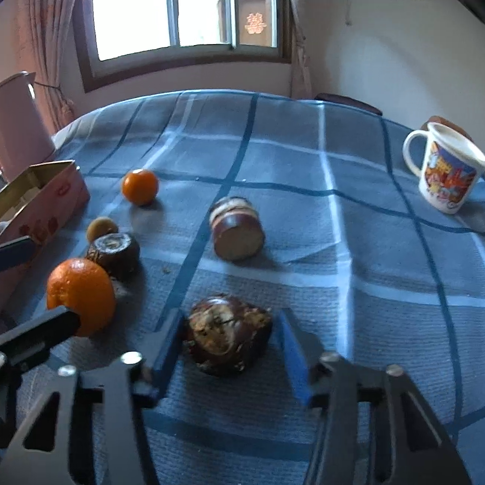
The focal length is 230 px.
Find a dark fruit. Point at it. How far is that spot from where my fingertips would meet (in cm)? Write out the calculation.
Where the fingertips would meet: pixel (231, 318), depth ≈ 12.9 cm
Dark fruit: pixel (230, 338), depth ≈ 9.4 cm
Forward = object depth - fingertip depth = 9.4 - 12.9 = -3.5 cm
Right of the fingertips ≈ -0.1 cm
Down from the fingertips ≈ -0.1 cm
Total distance = sqrt(forward^2 + right^2 + down^2) = sqrt((-3.5)^2 + (-0.1)^2 + (-0.1)^2) = 3.5 cm
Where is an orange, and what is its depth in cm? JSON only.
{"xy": [81, 295], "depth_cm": 9.9}
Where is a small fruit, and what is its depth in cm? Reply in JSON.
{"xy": [102, 228], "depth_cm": 15.5}
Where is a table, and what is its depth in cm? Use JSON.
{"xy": [349, 261], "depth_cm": 14.1}
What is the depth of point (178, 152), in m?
0.262
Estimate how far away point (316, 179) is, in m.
0.218
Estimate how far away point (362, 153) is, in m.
0.256
